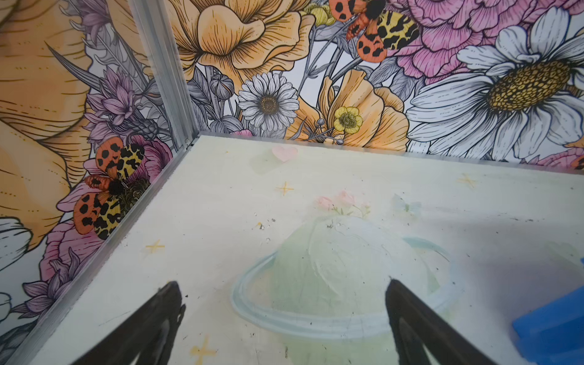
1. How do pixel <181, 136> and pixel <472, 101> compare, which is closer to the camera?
Pixel <472, 101>.
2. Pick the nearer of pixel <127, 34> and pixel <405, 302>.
Pixel <405, 302>.
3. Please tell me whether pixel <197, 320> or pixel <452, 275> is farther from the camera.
Pixel <452, 275>.
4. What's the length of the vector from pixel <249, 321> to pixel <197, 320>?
5.3 cm.
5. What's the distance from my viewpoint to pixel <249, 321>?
21.8 cm.
